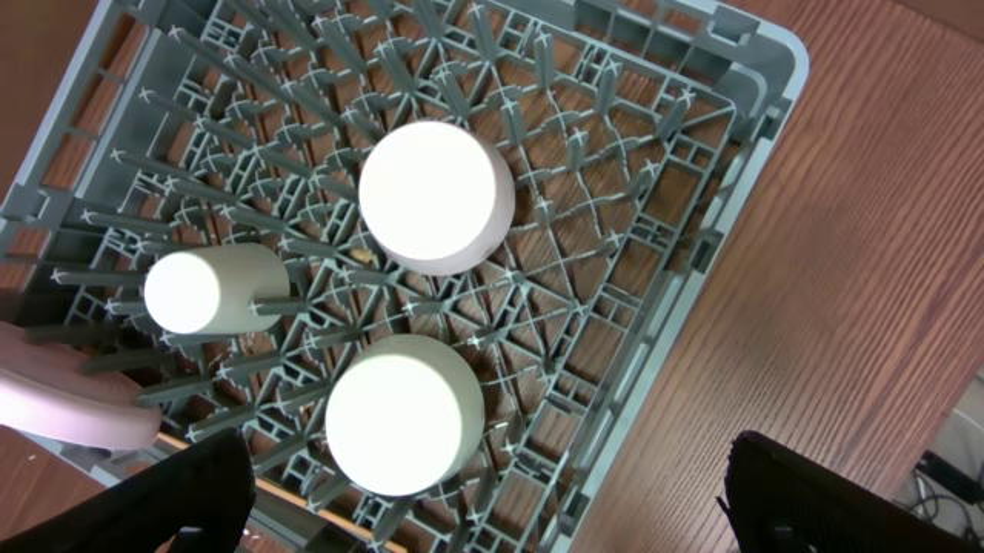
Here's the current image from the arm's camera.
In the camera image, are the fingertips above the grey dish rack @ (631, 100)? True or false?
false
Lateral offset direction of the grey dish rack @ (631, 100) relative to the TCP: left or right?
right
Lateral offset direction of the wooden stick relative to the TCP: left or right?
left
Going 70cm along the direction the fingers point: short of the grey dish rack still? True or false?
false
